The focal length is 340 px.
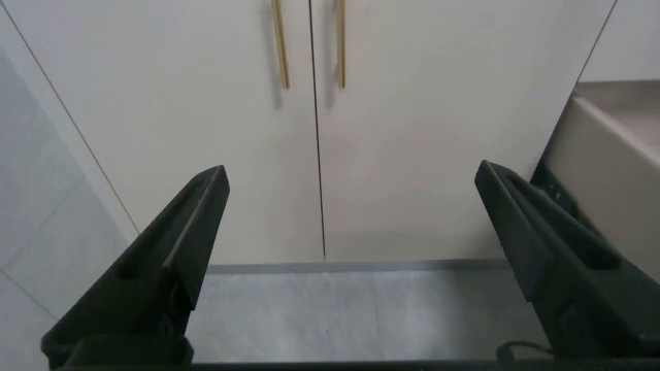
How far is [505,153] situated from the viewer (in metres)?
0.587

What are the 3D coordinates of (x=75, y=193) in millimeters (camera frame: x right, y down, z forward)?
(-426, 8, 564)

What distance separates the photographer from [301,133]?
0.545m

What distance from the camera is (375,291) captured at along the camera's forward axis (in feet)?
2.737

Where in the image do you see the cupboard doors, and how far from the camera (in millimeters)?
(309, 103), 510 millimeters

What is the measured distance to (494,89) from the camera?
506mm

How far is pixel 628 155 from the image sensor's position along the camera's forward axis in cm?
45.2

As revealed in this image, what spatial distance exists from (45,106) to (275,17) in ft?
1.230

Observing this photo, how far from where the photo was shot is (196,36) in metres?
0.441

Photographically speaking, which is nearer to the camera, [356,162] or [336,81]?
[336,81]

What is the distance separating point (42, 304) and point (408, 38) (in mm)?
665

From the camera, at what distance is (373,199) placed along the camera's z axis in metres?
0.649

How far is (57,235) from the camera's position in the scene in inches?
20.83

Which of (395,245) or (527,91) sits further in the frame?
(395,245)

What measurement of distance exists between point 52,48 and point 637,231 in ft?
2.700

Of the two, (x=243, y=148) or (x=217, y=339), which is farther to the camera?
(x=217, y=339)

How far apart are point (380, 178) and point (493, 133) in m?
0.204

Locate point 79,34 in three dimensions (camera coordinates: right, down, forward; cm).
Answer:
(-32.4, -20.2, 43.6)
